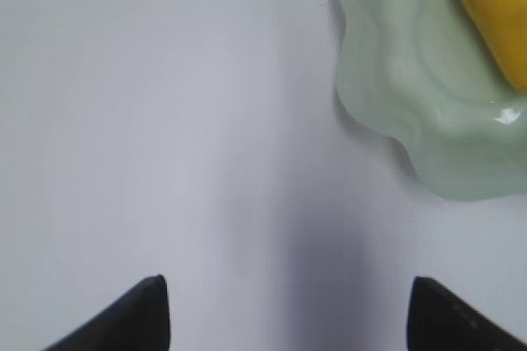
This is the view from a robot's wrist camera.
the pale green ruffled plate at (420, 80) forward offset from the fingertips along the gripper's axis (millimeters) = 175
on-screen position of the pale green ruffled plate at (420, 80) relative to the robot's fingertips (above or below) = above
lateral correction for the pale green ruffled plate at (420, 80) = right
